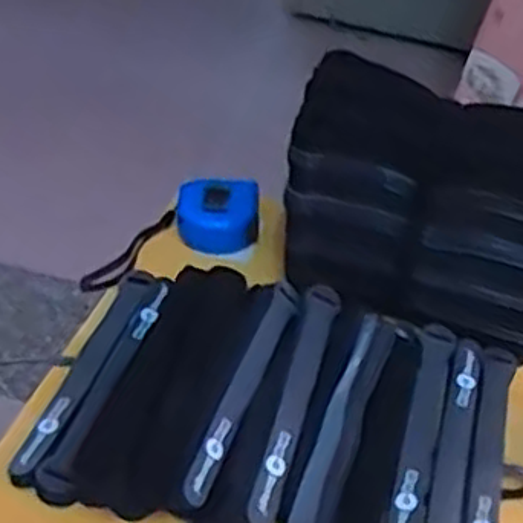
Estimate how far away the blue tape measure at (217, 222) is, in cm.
74.1
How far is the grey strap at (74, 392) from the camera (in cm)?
62.1
